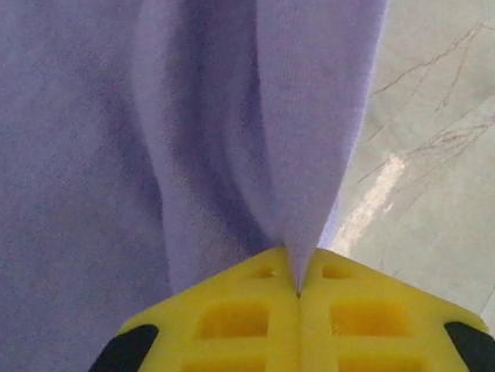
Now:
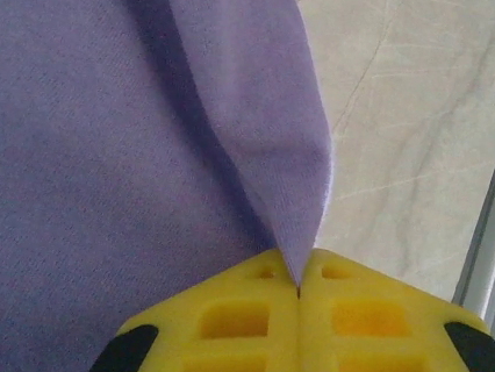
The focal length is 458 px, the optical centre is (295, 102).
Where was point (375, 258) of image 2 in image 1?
out of view
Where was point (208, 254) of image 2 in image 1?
hidden
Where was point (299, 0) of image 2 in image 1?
out of view
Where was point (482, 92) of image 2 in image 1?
out of view
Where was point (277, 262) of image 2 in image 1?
on the gripper
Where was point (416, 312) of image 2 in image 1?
on the gripper
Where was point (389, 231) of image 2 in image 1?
out of view
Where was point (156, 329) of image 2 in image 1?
on the gripper
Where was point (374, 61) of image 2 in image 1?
out of view
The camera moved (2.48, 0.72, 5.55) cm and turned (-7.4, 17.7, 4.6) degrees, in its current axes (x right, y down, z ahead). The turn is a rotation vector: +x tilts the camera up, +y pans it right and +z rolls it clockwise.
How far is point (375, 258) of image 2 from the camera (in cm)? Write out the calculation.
Same point in image 1: out of view, so can't triangulate
Depth ~ 15.7 cm
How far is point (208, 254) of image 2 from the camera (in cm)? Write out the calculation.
Same point in image 1: hidden, so can't triangulate
Depth ~ 11.6 cm
